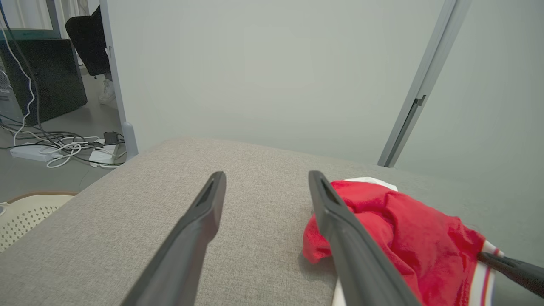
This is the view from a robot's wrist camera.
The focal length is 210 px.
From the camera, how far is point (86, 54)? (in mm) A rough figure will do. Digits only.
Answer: 1271
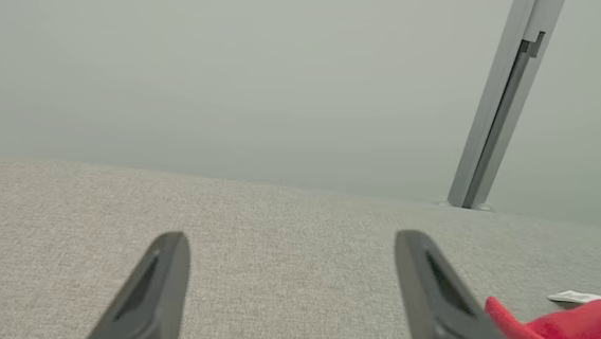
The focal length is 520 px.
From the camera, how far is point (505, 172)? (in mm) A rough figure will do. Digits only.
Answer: 764
